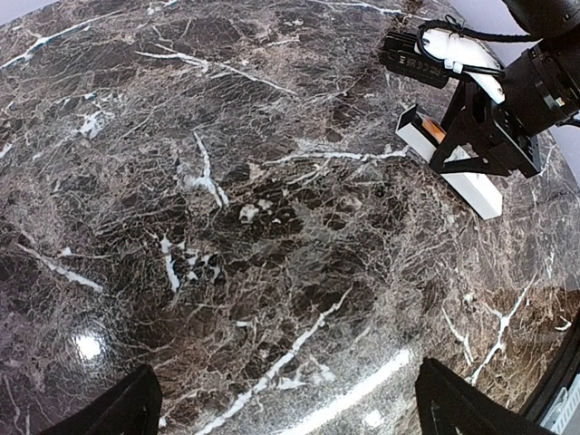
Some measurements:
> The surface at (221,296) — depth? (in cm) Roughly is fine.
It's 21 centimetres away.
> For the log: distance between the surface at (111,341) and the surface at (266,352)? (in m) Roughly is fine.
Roughly 0.11 metres.
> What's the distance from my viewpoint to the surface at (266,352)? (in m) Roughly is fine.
The surface at (266,352) sits about 0.21 metres away.
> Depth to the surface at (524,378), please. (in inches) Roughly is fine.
The surface at (524,378) sits about 10 inches away.
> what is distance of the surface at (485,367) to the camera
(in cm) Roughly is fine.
Depth: 24 centimetres.
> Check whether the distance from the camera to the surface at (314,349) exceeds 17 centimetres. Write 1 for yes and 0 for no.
1
